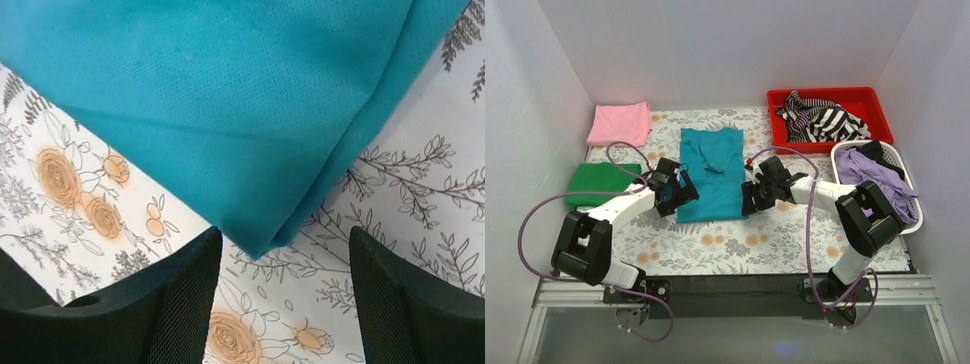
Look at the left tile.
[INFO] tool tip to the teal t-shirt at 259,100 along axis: 3 centimetres
